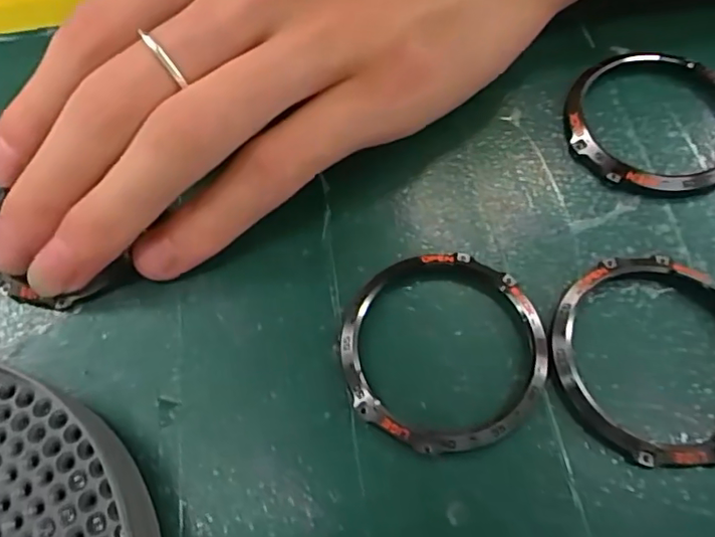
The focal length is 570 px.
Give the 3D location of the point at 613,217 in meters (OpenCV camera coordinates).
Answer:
(0.065, -0.013, 0.146)

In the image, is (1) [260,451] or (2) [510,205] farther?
(2) [510,205]

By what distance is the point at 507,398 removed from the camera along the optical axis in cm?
12.8

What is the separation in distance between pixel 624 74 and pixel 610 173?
0.035 m

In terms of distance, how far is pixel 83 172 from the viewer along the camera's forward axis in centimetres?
13.0

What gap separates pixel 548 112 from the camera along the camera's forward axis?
16.1 cm

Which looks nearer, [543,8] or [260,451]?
[260,451]

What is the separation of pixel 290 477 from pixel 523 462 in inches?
2.00

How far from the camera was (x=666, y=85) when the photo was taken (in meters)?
0.158

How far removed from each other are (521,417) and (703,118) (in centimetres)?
9.8

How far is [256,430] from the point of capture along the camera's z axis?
132mm

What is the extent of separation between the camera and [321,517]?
123 millimetres

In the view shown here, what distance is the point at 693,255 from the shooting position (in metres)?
0.141

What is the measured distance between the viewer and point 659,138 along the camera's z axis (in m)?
0.154

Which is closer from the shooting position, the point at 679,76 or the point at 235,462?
the point at 235,462

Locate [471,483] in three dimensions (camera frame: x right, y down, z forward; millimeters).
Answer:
(24, 46, 122)

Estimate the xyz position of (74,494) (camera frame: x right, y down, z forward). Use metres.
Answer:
(-0.059, 0.047, 0.119)

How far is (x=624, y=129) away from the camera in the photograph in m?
0.156

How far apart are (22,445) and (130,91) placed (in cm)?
8.1

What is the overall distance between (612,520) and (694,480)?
0.79 inches

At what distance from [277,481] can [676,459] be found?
0.086 meters
